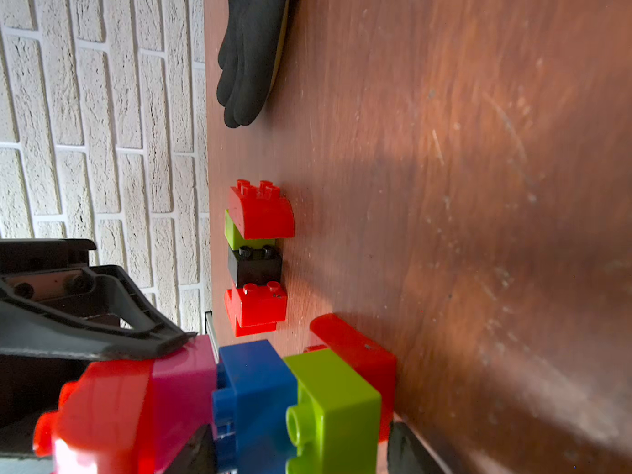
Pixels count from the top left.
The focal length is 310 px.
In this image, the lego at 255,395 sits on the gripper's left.
Measured against the claw, the black glove at 249,57 lies left.
The end effector points straight at the lime green brick at 334,416 after shifting 0.7 centimeters to the right and 1.6 centimeters up.
